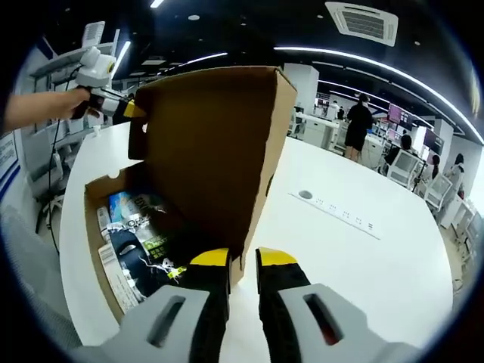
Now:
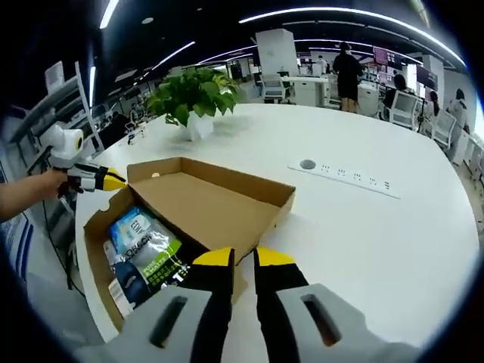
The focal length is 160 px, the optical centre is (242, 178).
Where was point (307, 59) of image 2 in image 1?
[325, 101]
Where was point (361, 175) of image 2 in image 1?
[349, 214]
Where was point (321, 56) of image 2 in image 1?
[336, 101]
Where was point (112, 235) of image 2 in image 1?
[110, 203]
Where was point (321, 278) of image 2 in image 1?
hidden
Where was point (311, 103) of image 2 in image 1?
[317, 144]
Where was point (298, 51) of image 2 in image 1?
[319, 91]
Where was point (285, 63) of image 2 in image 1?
[303, 100]
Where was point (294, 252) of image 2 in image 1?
hidden
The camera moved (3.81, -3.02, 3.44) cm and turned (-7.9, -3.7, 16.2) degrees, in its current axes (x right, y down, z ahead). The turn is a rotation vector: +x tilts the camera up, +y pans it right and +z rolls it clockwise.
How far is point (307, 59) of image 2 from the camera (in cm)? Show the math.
Same point in image 1: (325, 101)
Lens distortion: too large to triangulate
Depth ≈ 428.7 cm
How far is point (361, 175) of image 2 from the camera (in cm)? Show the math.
Same point in image 1: (349, 214)
Lens distortion: too large to triangulate
Depth ≈ 30.0 cm
